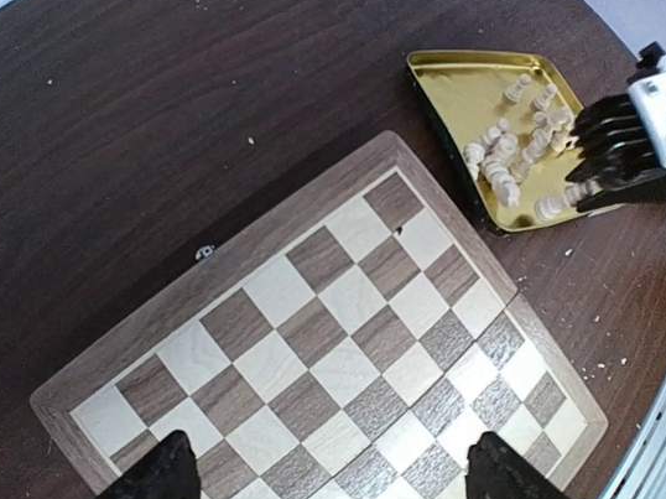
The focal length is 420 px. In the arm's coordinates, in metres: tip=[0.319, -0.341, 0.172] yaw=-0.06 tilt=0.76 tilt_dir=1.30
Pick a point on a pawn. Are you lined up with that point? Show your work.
Pawn: at (514, 92)
Going straight down, the gripper lands at: (286, 411)
Error right in the image ≈ 0.197 m
Error up in the image ≈ 0.258 m
Image right, in the arm's axes = (cos(yaw), sin(yaw)) = (cos(-0.06), sin(-0.06)) = (0.998, -0.060)
Image up, in the arm's axes = (-sin(yaw), cos(yaw)) = (0.060, 0.998)
Move = error right · image right + error up · image up = 0.197 · (0.998, -0.060) + 0.258 · (0.060, 0.998) = (0.212, 0.246) m
New position = tip + move = (0.319, -0.341) + (0.212, 0.246) = (0.531, -0.095) m
Length of the move = √(0.212² + 0.246²) = 0.325 m
Lined up (within 0.02 m)? 0.325 ≥ 0.02, so no
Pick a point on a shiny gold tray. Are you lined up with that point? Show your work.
Shiny gold tray: at (462, 83)
Going straight down, the gripper lands at: (286, 411)
Error right in the image ≈ 0.145 m
Error up in the image ≈ 0.260 m
Image right, in the arm's axes = (cos(yaw), sin(yaw)) = (cos(-0.06), sin(-0.06)) = (0.998, -0.060)
Image up, in the arm's axes = (-sin(yaw), cos(yaw)) = (0.060, 0.998)
Move = error right · image right + error up · image up = 0.145 · (0.998, -0.060) + 0.260 · (0.060, 0.998) = (0.160, 0.251) m
New position = tip + move = (0.319, -0.341) + (0.160, 0.251) = (0.479, -0.090) m
Length of the move = √(0.160² + 0.251²) = 0.298 m
Lined up (within 0.02 m)? 0.298 ≥ 0.02, so no
